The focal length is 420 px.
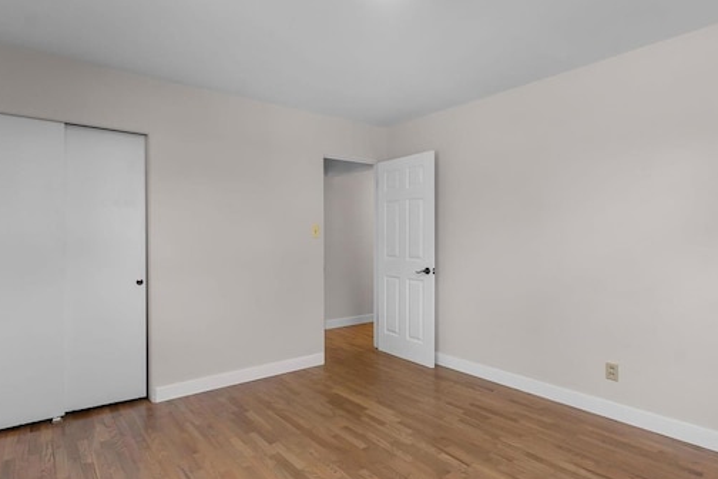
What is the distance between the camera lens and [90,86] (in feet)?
9.51

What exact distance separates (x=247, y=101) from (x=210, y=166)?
2.27 feet

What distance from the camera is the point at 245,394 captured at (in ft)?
11.1

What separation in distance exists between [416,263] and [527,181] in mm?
1303

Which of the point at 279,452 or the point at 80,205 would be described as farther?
the point at 80,205

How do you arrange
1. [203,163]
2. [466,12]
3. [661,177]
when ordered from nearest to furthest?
[466,12], [661,177], [203,163]

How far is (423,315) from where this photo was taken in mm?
4134

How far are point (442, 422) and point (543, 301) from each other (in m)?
1.26

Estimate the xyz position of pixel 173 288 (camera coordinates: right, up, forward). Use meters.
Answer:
(-1.49, -0.39, 3.28)

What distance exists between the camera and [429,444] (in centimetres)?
260

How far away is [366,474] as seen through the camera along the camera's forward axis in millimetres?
2263

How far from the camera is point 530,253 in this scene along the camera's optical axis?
344cm

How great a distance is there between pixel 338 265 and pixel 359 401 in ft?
9.32

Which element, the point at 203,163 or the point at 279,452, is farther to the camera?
the point at 203,163

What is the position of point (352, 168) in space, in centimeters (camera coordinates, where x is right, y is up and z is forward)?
(-10, 103, 604)

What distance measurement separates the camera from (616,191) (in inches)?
116

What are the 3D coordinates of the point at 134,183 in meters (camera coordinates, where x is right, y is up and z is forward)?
(-1.74, 0.44, 3.14)

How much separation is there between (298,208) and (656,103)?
2890 mm

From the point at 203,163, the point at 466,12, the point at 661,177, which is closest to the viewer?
the point at 466,12

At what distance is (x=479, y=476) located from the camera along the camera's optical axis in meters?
2.26

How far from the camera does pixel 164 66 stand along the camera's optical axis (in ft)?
9.65

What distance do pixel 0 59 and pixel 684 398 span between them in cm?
484

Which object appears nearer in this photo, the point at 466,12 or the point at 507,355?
the point at 466,12
